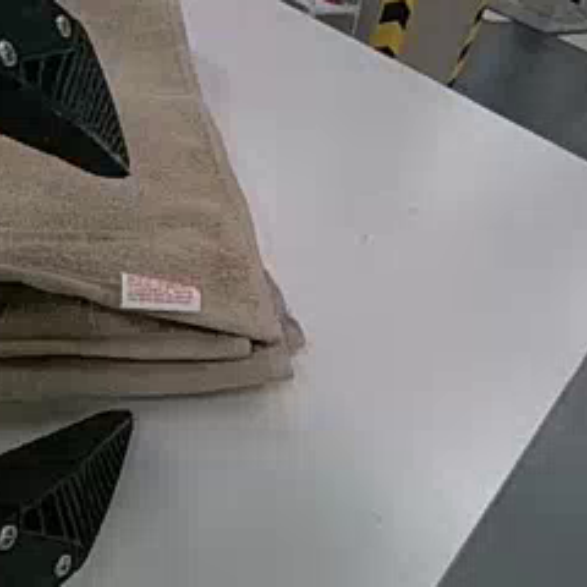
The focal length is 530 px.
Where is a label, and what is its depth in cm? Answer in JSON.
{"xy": [162, 292], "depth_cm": 20.0}
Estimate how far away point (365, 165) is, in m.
0.394
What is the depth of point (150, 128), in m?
0.329
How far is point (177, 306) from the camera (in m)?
0.200
